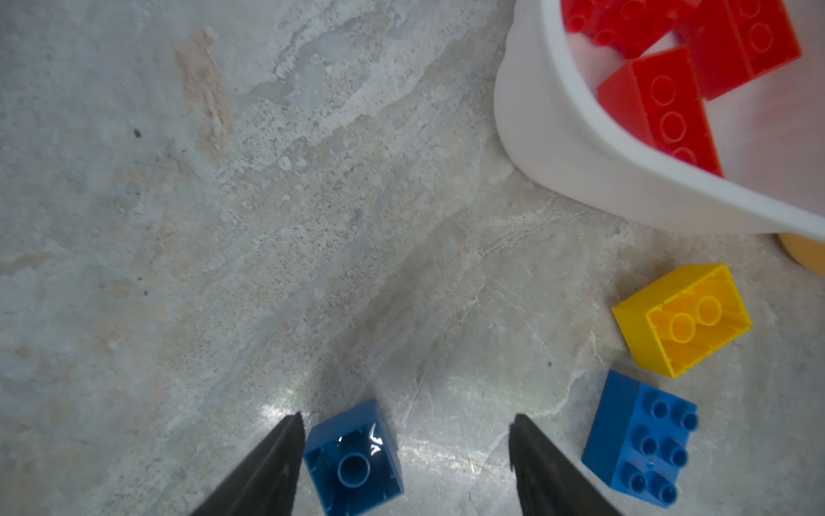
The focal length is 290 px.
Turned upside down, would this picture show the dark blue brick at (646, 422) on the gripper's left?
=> yes
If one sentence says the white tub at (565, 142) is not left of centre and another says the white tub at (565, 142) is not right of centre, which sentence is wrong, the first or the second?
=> the second
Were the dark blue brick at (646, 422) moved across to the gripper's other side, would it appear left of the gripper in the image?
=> yes
